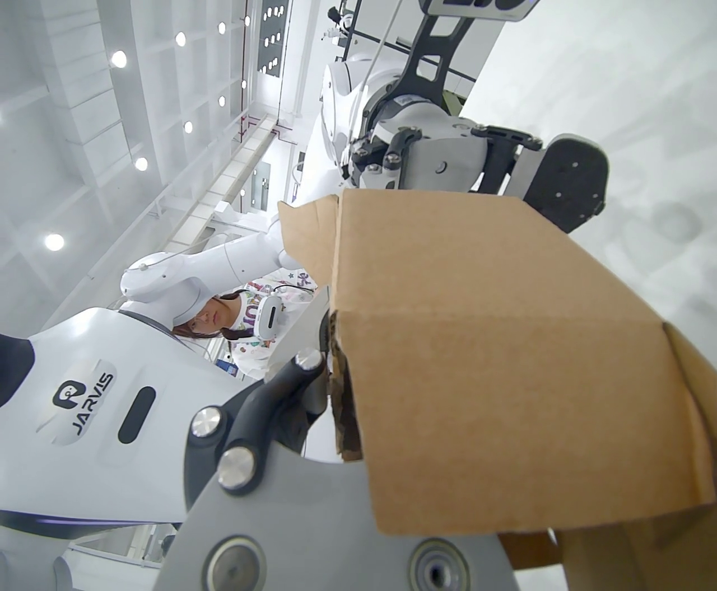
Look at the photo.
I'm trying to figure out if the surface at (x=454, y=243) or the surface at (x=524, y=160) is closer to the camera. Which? surface at (x=454, y=243)
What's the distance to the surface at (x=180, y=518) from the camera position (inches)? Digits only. 13.6
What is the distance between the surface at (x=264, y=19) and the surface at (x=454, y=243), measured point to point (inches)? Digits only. 297.2
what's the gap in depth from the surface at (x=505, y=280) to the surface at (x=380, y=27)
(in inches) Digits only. 44.6
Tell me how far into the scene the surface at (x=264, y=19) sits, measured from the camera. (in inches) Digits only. 202.0
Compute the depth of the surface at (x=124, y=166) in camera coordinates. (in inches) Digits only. 165.4
